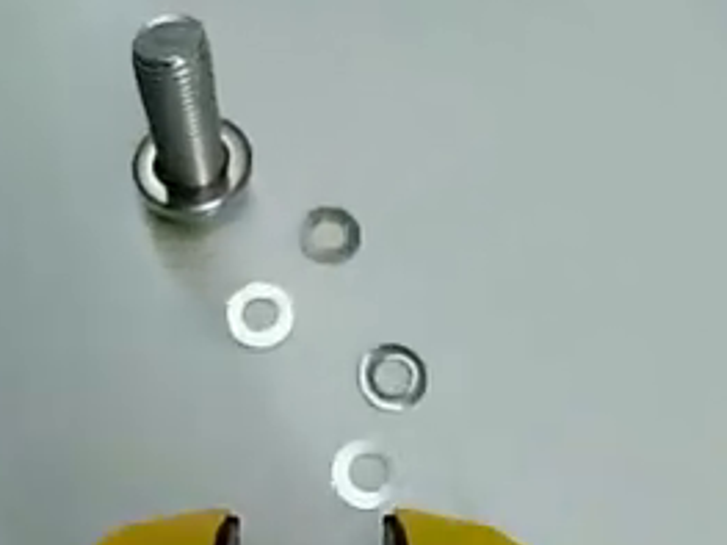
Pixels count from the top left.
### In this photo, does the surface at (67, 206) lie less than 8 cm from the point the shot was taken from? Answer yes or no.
no

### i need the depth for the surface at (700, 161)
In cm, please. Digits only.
21.9

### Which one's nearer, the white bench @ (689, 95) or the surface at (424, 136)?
surface at (424, 136)

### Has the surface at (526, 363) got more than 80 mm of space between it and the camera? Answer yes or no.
yes

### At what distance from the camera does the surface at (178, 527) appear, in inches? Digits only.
3.8

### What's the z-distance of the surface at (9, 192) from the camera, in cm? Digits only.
17.5

